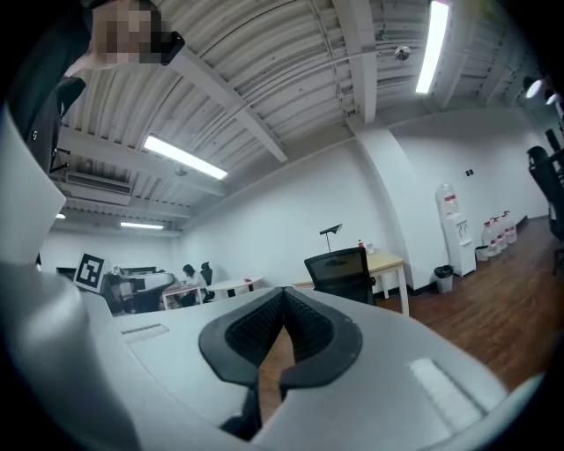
- I need the actual distance from the spot at (327,224) to the spot at (231,203), not the on-screen one. Answer in a sentence.
- Measured in 3D, the distance from the spot at (327,224) to the spot at (231,203) is 7.7 feet.
- Depth order question: does the chair located at (338,269) come after the spot at (378,114) going away from the camera?
- Nope
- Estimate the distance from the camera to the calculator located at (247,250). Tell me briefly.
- The camera can't see the calculator from here.
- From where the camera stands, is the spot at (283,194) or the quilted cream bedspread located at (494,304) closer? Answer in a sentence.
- The camera can't see the quilted cream bedspread from here.
